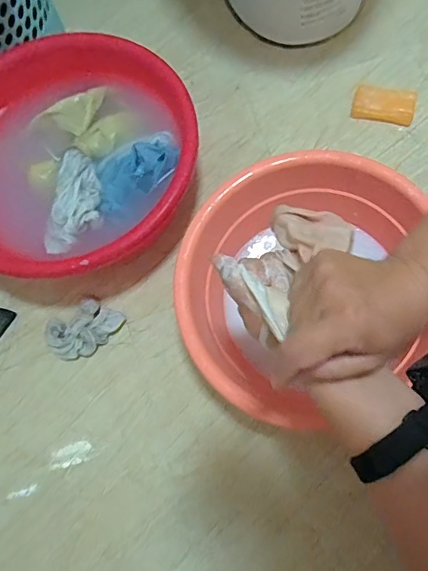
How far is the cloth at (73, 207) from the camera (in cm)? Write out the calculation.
Opposite edges: (78, 149), (55, 255)
Physical span: about 15.2 cm
Apparent span = sqrt((78 - 55)^2 + (255 - 149)^2) = 108 px
Focal length: about 430 px
Distance from the camera = focal length * physical span / apparent span = 430 * 15.2 / 108 = 60.5 cm
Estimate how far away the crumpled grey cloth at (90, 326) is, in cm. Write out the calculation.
Opposite edges: (52, 351), (120, 311)
Physical span: about 11.5 cm
Apparent span = sqrt((120 - 52)^2 + (351 - 311)^2) = 79 px
Distance from the camera = focal length * physical span / apparent span = 430 * 11.5 / 79 = 62.6 cm
